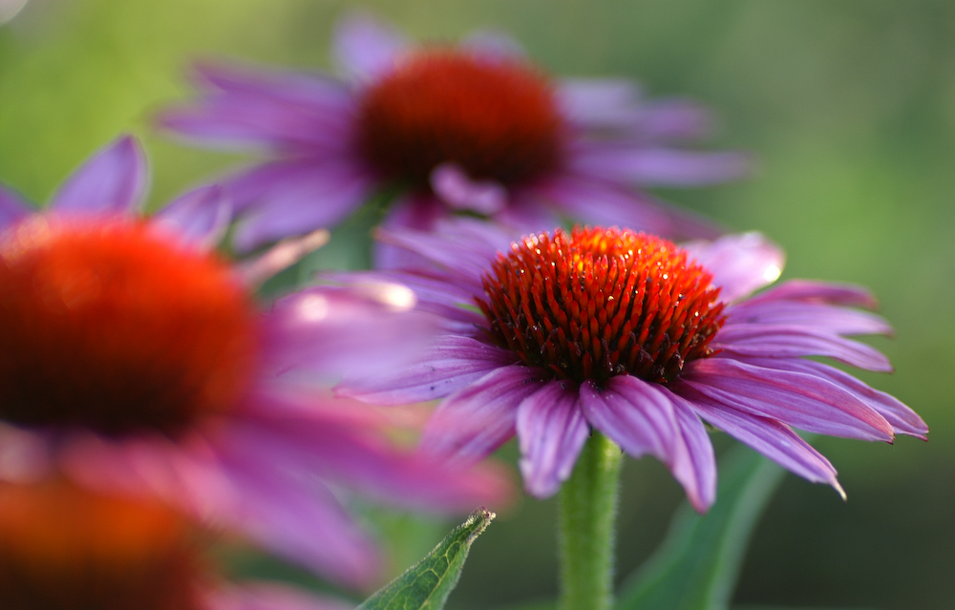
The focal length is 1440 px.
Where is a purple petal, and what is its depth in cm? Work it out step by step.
Position in the image: (367, 457)
Edge pixels: (250, 423), (500, 501)
Apparent size = sqrt((500 - 250)**2 + (501 - 423)**2) = 262 px
Physical size ~ 2.9 cm
Distance from the camera = focal length * physical size / apparent size = 1440 * 2.9 / 262 = 15.9 cm
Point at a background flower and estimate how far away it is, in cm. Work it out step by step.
Position in the image: (447, 138)
Edge pixels: (160, 119), (743, 157)
Apparent size = sqrt((743 - 160)**2 + (157 - 119)**2) = 584 px
Physical size ~ 11.5 cm
Distance from the camera = focal length * physical size / apparent size = 1440 * 11.5 / 584 = 28.4 cm
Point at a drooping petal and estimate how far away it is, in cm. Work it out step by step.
Position in the image: (786, 398)
Edge pixels: (685, 369), (891, 429)
Apparent size = sqrt((891 - 685)**2 + (429 - 369)**2) = 215 px
Physical size ~ 2.7 cm
Distance from the camera = focal length * physical size / apparent size = 1440 * 2.7 / 215 = 18.1 cm
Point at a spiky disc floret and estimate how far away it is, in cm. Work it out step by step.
Position in the image: (601, 305)
Edge pixels: (478, 300), (721, 317)
Apparent size = sqrt((721 - 478)**2 + (317 - 300)**2) = 244 px
Physical size ~ 3.3 cm
Distance from the camera = focal length * physical size / apparent size = 1440 * 3.3 / 244 = 19.5 cm
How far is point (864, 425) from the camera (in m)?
0.175
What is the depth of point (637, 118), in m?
0.326
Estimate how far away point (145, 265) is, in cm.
16.7
